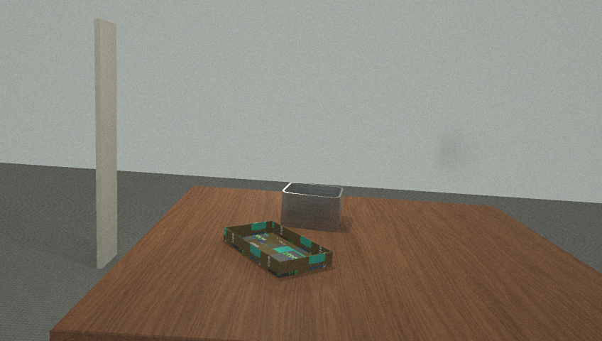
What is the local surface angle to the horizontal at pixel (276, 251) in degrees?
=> 0°
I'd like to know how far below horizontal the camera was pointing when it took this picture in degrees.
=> 11°
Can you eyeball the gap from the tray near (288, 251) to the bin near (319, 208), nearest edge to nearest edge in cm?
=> 6 cm
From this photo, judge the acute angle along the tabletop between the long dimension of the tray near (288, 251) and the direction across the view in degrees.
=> 54°
